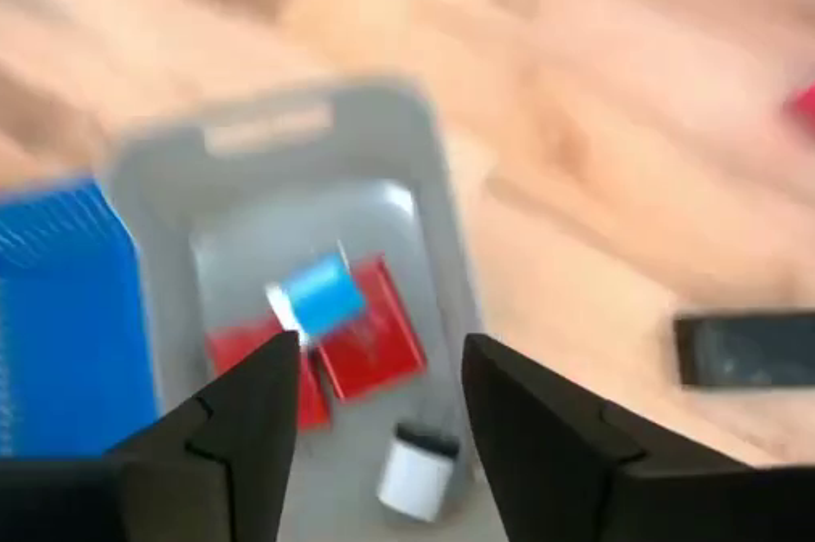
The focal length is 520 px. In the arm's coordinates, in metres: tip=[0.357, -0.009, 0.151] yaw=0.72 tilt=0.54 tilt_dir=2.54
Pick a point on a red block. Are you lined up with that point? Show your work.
Red block: pixel (366, 346)
Going straight down, the gripper lands at: (399, 353)
Gap right in the image ≈ -0.015 m
Gap up in the image ≈ 0.003 m
Image right, in the arm's axes = (cos(yaw), sin(yaw)) = (cos(0.72), sin(0.72)) = (0.752, 0.659)
Image up, in the arm's axes = (-sin(yaw), cos(yaw)) = (-0.659, 0.752)
Move = gap right × image right + gap up × image up = -0.015 × (0.752, 0.659) + 0.003 × (-0.659, 0.752) = (-0.013, -0.008) m
New position = tip + move = (0.357, -0.009) + (-0.013, -0.008) = (0.344, -0.017) m
Distance to move = √((-0.013)² + (-0.008)²) = 0.015 m
Lined up (within 0.02 m)? 0.015 < 0.02, so yes
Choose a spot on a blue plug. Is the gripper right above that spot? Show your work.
Blue plug: pixel (321, 291)
Going straight down, the gripper lands at: (399, 353)
Gap right in the image ≈ -0.031 m
Gap up in the image ≈ 0.025 m
Image right, in the arm's axes = (cos(yaw), sin(yaw)) = (cos(0.72), sin(0.72)) = (0.752, 0.659)
Image up, in the arm's axes = (-sin(yaw), cos(yaw)) = (-0.659, 0.752)
Move = gap right × image right + gap up × image up = -0.031 × (0.752, 0.659) + 0.025 × (-0.659, 0.752) = (-0.040, -0.002) m
New position = tip + move = (0.357, -0.009) + (-0.040, -0.002) = (0.317, -0.011) m
Distance to move = √((-0.040)² + (-0.002)²) = 0.040 m
Lined up (within 0.02 m)? 0.040 ≥ 0.02, so no
